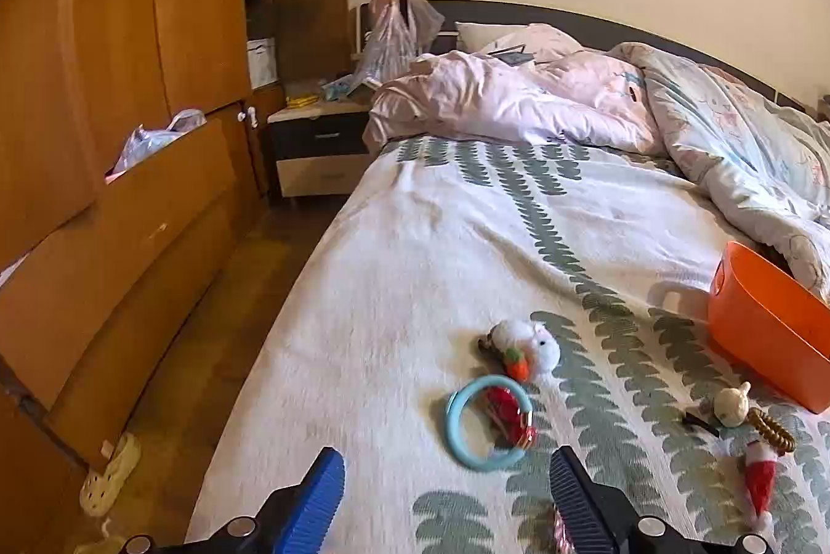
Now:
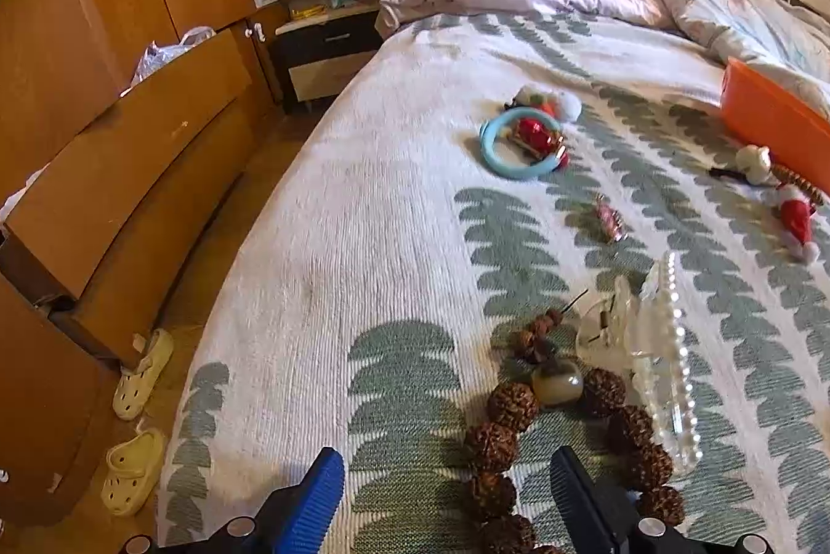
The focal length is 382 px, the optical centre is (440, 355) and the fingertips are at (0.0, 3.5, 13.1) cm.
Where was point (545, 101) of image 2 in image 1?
[521, 357]
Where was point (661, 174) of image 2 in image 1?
[630, 443]
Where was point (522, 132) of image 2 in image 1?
[492, 399]
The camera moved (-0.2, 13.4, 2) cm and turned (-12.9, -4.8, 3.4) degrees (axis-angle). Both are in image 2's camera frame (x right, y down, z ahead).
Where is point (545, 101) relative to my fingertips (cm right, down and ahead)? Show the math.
Same point in image 1: (521, 357)
Lens distortion: too large to triangulate
Depth by eye ≈ 24.0 cm
Right of the camera ≈ 8.1 cm
Down from the camera ≈ -19.7 cm
Offset = (right, down, depth) - fingertips = (8.1, -19.7, 24.0) - (0.0, 3.5, 13.1) = (8.1, -23.2, 10.9) cm
Between the fingers? no
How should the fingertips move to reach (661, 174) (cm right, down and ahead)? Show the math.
Same point in image 1: (630, 443)
Lens distortion: too large to triangulate
Depth by eye ≈ 22.6 cm
Right of the camera ≈ 16.4 cm
Down from the camera ≈ -13.5 cm
Offset = (right, down, depth) - fingertips = (16.4, -13.5, 22.6) - (0.0, 3.5, 13.1) = (16.4, -17.0, 9.5) cm
Between the fingers? no
